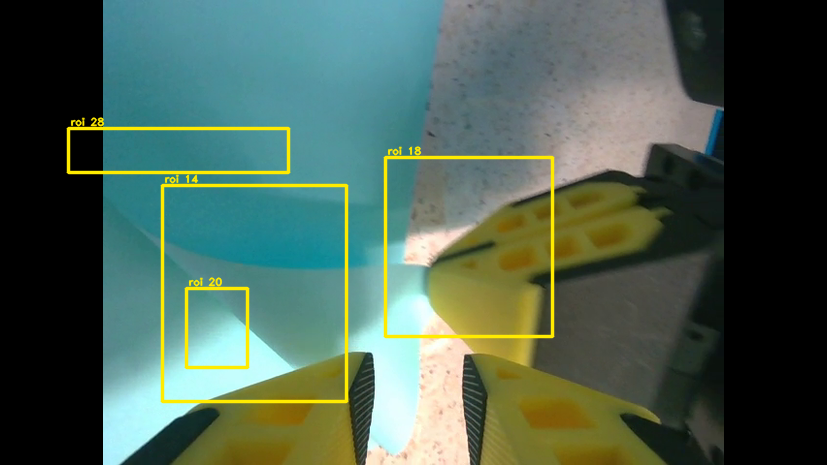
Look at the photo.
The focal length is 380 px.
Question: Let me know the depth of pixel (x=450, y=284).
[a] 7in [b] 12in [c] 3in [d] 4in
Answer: d

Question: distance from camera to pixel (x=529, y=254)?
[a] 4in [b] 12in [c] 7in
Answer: a

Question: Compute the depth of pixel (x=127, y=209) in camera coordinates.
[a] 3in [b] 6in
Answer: a

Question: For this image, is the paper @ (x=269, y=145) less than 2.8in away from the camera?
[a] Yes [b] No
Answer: b

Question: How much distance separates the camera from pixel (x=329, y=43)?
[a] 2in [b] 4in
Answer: b

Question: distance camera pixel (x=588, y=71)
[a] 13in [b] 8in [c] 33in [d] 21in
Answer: b

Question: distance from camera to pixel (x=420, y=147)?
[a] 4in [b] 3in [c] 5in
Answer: c

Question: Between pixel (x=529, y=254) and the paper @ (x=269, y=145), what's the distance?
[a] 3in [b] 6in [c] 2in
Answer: a

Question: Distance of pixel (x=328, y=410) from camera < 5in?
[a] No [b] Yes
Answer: b

